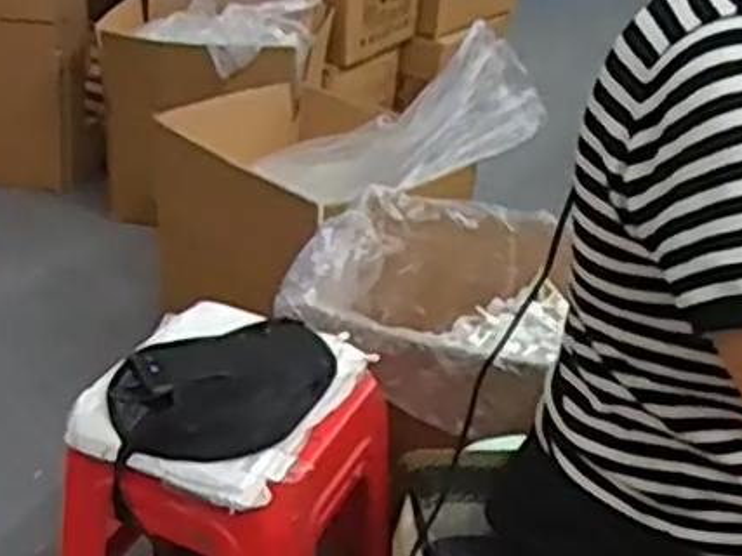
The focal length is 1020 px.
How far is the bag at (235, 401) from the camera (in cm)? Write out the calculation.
Endpoints: (109, 420), (337, 370)
True size ≈ 25.2 cm
Size in the image = √((337 − 109)² + (420 − 370)²) = 233 px
Distance = focal length × true size ÷ size in the image = 1020 × 25.2 ÷ 233 = 110.3 cm
